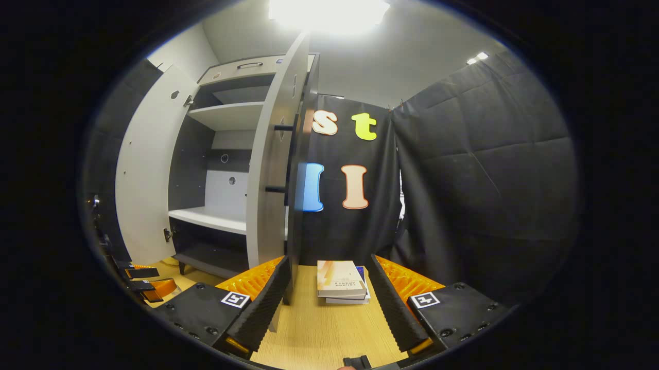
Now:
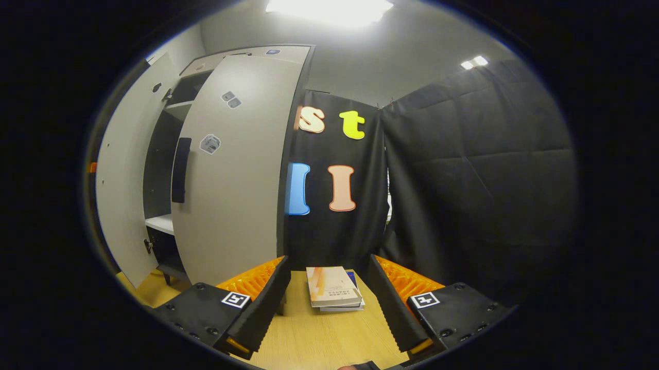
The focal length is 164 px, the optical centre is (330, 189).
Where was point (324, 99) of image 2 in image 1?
[336, 103]
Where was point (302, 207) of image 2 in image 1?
[316, 204]
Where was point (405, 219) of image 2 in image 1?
[417, 216]
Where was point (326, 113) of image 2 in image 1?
[338, 116]
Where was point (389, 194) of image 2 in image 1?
[401, 192]
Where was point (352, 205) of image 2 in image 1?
[365, 203]
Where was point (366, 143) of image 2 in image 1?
[379, 144]
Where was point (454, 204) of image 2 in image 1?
[462, 199]
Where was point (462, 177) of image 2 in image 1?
[469, 172]
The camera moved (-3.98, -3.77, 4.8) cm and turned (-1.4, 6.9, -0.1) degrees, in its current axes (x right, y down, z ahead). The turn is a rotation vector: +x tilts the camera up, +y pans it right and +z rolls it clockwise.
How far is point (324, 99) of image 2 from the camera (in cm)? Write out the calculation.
Same point in image 1: (336, 103)
Lens distortion: too large to triangulate
Depth ≈ 104.8 cm
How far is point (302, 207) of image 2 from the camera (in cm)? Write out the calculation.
Same point in image 1: (316, 204)
Lens distortion: small
With the camera's turn undone = (316, 204) rotated by (1.4, -6.9, 0.1) degrees = (296, 200)
Disparity in y = 200 − 207 = -7 px, too small to triangulate
Depth ≈ 86.3 cm
